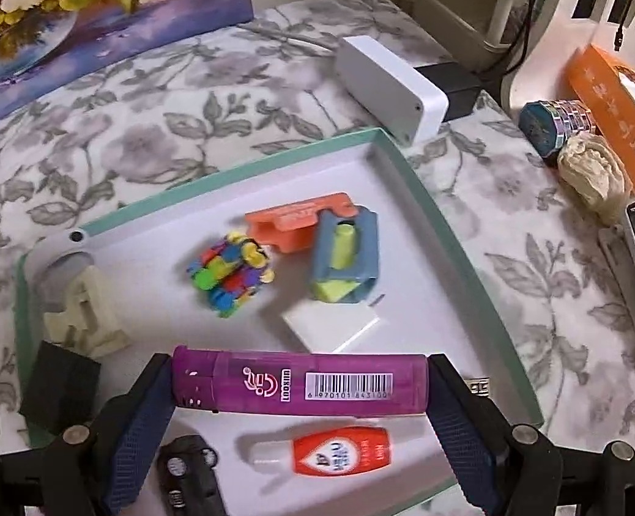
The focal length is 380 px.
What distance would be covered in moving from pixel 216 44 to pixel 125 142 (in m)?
0.164

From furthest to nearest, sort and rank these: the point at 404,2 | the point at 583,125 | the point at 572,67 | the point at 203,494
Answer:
the point at 404,2 > the point at 572,67 > the point at 583,125 > the point at 203,494

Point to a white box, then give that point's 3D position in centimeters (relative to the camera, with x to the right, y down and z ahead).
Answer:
(390, 88), at (6.0, -13.6, 27.6)

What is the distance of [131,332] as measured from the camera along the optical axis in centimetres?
22.2

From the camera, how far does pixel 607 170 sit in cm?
26.1

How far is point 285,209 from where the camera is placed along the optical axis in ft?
0.779

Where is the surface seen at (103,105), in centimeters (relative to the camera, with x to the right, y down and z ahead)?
(-22.1, -16.0, 32.2)

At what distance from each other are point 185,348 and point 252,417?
4.39 inches

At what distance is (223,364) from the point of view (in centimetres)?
10.7

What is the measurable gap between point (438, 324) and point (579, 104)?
0.282 m

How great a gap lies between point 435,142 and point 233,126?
174mm

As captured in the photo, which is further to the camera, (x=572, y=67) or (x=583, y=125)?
(x=572, y=67)

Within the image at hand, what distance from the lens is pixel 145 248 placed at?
0.249 m

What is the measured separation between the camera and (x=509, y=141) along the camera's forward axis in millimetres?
307

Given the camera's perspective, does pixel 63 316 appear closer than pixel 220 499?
No

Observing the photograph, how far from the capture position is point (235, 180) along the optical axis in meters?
0.253

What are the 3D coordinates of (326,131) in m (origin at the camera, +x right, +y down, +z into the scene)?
(0.008, -0.106, 0.302)

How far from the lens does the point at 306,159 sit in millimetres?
265
